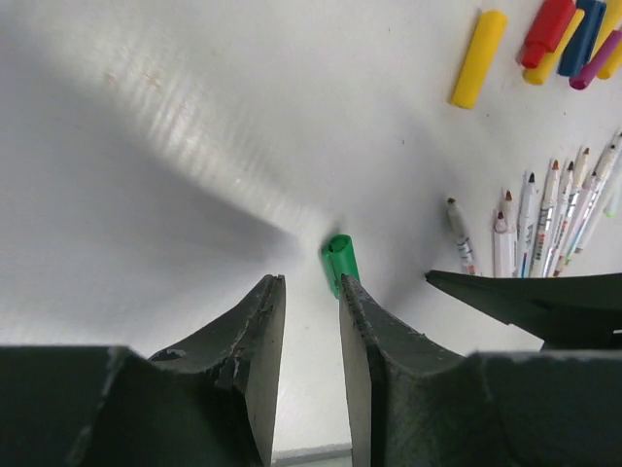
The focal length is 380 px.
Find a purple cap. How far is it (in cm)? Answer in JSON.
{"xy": [579, 82], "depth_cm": 24.6}
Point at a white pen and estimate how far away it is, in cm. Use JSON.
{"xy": [463, 240], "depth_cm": 23.7}
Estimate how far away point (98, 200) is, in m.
0.111
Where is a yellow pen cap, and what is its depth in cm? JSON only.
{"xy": [491, 24], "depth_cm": 17.0}
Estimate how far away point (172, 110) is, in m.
0.113
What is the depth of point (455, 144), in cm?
20.3
